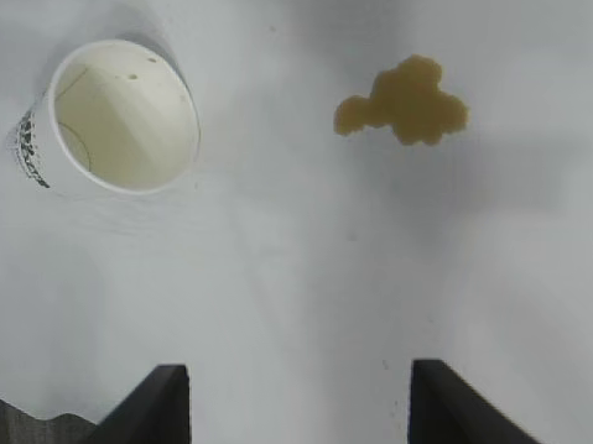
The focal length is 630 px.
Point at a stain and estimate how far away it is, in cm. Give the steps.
Pixel: (404, 100)
Edges: (377, 76), (415, 144)
Size in pixels = √((415 − 377)² + (144 − 76)²) = 78 px
Physical size ≈ 3.7 cm
Distance from the camera = focal length × physical size / size in pixels = 630 × 3.7 / 78 = 29.9 cm
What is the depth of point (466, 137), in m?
0.28
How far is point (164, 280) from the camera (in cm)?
39.2
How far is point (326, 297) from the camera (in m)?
0.33
